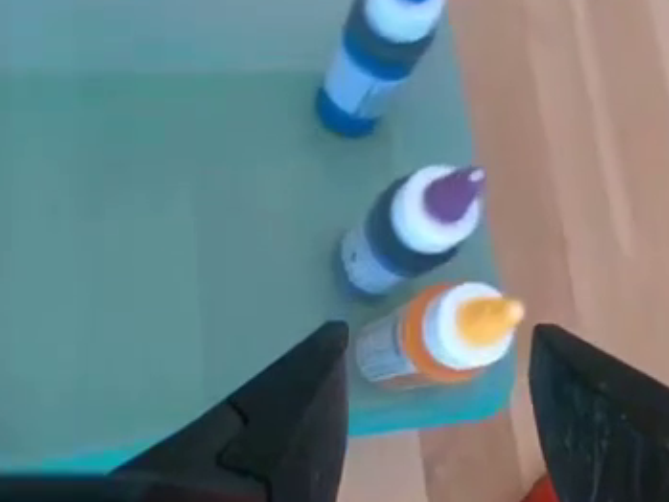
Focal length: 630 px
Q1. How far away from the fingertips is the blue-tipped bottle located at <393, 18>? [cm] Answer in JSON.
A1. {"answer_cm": 15.8}

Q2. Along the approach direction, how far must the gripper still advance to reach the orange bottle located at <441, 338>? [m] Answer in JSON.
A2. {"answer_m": 0.082}

